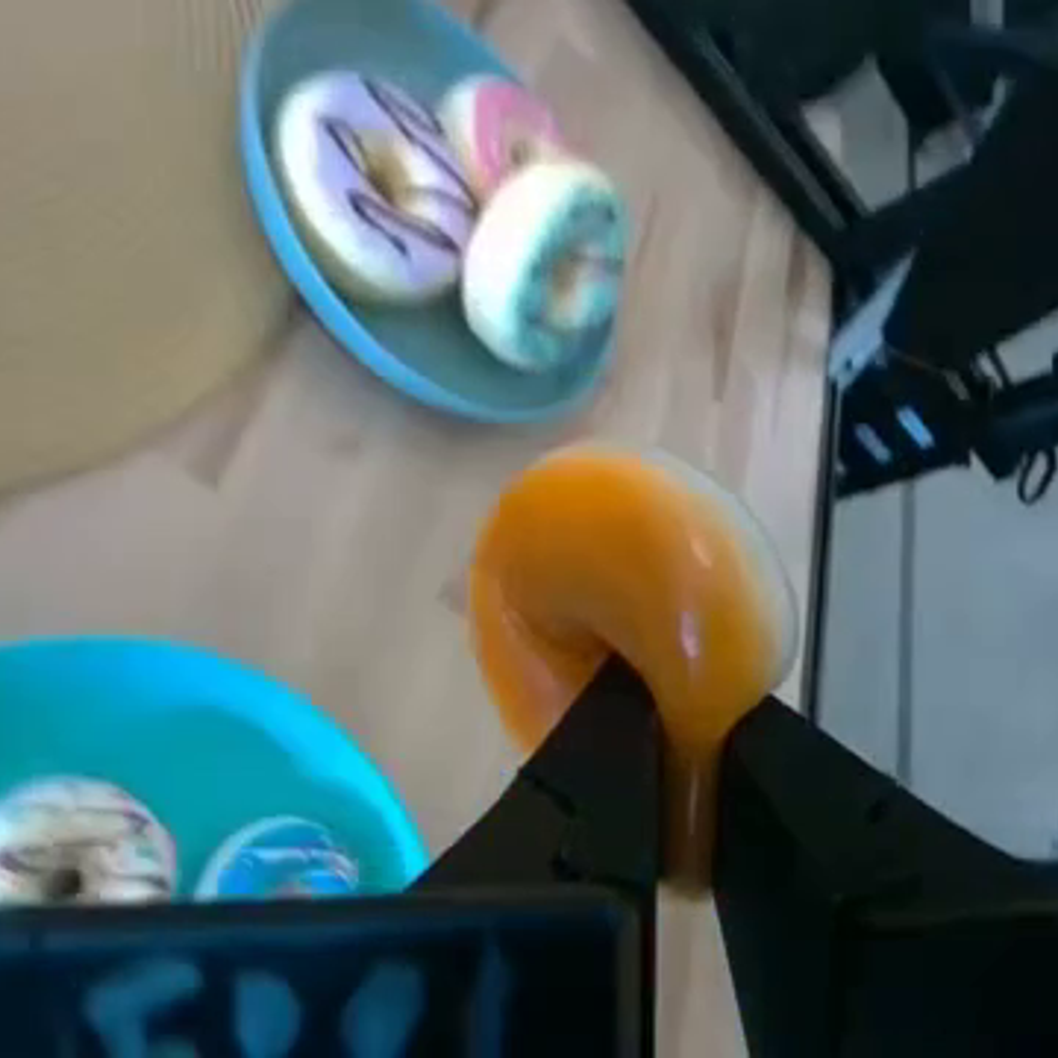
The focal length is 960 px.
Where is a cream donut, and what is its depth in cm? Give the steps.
Location: (380, 201)
Endpoints: (319, 74), (426, 297)
Apparent span = sqrt((426 - 319)^2 + (297 - 74)^2) = 247 px
Physical span: about 8.2 cm
Distance = focal length * physical span / apparent span = 960 * 8.2 / 247 = 31.9 cm
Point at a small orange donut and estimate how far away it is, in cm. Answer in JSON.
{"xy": [624, 568], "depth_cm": 9.9}
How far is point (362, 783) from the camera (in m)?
0.274
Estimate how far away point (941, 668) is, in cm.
254.9
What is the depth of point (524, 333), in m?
0.368
